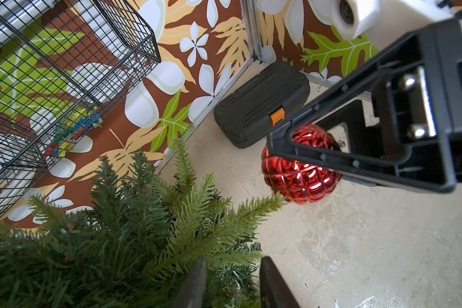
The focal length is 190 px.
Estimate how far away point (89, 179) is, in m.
0.46
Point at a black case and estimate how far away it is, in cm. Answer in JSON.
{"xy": [262, 103], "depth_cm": 47.9}
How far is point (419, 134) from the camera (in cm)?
7.9
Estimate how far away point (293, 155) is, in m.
0.11
